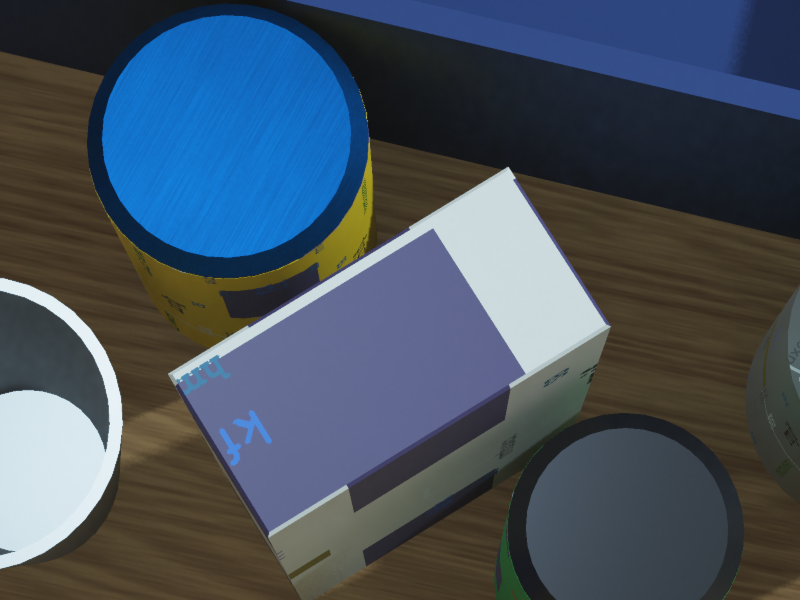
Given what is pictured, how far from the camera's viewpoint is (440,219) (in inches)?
23.94

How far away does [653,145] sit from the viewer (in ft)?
2.388

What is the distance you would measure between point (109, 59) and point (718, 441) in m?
0.194

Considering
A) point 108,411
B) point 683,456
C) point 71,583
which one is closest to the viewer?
point 683,456

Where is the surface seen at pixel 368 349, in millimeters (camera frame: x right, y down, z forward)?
(-7, 10, 603)

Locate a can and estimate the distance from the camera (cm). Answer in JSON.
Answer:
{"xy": [232, 164], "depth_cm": 66.9}

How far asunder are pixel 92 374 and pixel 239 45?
0.310ft

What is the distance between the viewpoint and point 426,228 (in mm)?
608

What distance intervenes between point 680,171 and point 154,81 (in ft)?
0.495

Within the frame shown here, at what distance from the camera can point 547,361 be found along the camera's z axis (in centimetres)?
60.2

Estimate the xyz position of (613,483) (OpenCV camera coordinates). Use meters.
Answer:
(0.048, 0.041, 0.643)

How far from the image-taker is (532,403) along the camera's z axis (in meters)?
0.650

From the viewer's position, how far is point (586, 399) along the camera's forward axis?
0.782 meters

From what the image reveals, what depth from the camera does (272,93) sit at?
26.47 inches

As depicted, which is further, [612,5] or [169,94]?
[612,5]

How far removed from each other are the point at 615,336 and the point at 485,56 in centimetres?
12.7

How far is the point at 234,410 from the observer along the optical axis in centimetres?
60.1

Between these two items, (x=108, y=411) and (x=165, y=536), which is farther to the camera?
(x=165, y=536)
